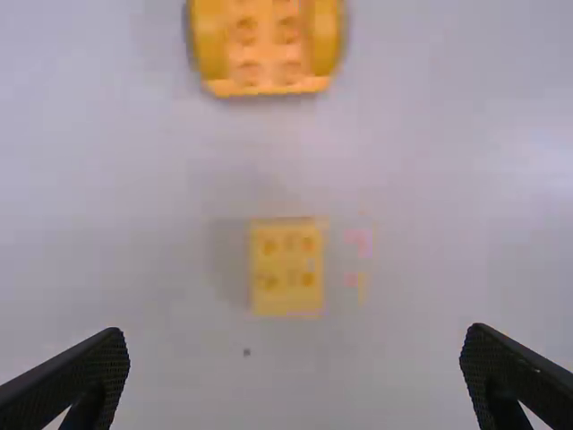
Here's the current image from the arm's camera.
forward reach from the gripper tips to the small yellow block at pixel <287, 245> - 67 mm
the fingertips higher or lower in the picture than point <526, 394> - higher
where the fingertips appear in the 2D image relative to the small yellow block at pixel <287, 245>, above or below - below
